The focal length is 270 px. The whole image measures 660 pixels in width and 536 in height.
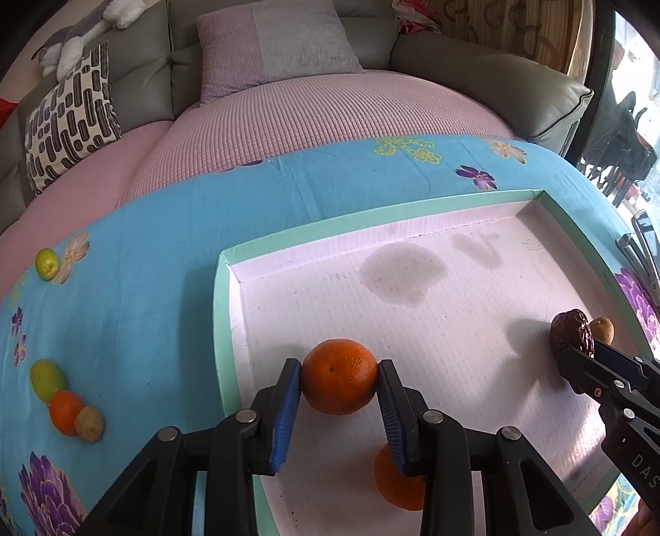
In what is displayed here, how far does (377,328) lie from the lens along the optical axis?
0.15m

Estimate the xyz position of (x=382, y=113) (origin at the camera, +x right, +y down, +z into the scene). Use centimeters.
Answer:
(7.9, -24.4, 36.1)

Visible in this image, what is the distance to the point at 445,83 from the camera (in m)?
0.52

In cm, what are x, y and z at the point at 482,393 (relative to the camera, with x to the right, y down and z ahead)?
(8.6, 6.8, 11.8)

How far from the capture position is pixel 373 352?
0.14 metres

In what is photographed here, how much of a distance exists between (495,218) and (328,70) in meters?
0.57

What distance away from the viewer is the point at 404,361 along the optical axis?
135mm

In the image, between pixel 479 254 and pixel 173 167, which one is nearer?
pixel 479 254

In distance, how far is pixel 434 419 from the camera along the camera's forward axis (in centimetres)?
6.7

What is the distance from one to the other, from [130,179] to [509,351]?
23.33 inches

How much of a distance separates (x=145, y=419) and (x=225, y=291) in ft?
0.33

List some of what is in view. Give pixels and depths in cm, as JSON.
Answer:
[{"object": "round orange fruit", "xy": [340, 377], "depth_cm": 10.1}]

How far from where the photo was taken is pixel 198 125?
0.39m

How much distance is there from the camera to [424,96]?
1.359 ft

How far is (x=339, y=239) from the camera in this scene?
0.17 m

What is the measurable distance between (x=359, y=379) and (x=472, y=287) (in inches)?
4.30

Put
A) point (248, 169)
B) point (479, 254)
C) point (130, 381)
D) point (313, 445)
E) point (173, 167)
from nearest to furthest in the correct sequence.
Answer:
point (313, 445), point (130, 381), point (479, 254), point (248, 169), point (173, 167)

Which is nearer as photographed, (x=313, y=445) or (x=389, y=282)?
(x=313, y=445)
